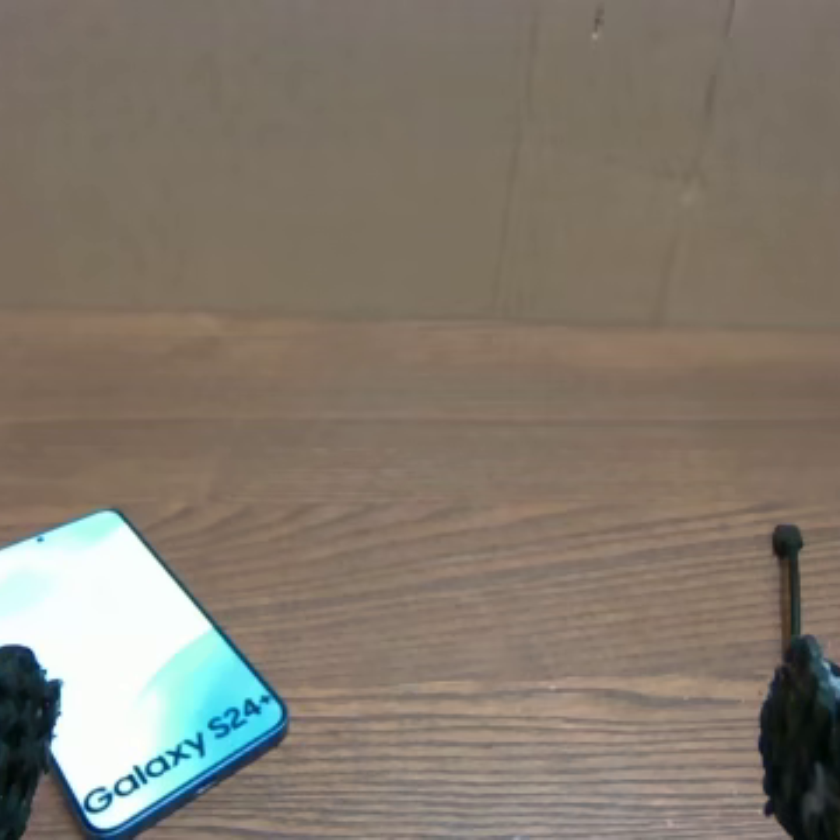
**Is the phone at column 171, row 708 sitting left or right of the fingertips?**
left

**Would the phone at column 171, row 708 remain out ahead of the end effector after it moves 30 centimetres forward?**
Nope

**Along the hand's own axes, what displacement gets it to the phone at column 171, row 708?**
9.1 centimetres left, 14.4 centimetres down, 13.2 centimetres forward

